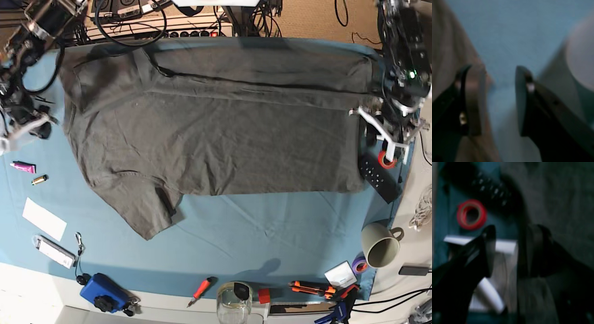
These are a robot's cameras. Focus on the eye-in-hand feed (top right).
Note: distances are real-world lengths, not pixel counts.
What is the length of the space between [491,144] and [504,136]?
18 mm

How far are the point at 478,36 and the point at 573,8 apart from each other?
113 mm

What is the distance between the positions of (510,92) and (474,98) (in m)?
0.108

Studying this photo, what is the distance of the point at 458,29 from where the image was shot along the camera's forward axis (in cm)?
19.2

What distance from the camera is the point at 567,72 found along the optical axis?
191 mm

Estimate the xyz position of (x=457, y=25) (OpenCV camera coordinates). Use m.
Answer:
(-0.067, -0.066, 0.192)

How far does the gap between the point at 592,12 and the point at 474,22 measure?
13.6 centimetres

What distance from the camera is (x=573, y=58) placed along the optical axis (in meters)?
0.193

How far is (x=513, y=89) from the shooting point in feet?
0.617

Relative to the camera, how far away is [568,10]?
197 mm

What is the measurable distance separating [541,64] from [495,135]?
0.317 ft

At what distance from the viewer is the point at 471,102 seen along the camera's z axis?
0.265 feet

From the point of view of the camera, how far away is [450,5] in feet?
0.633

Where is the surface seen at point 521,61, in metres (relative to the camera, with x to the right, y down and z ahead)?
(0.009, -0.022, 0.191)

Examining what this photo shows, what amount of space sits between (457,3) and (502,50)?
0.079 m

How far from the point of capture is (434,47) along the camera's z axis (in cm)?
19.7

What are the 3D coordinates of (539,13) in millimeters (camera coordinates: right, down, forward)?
(30, -78, 195)

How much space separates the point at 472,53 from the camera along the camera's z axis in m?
0.191
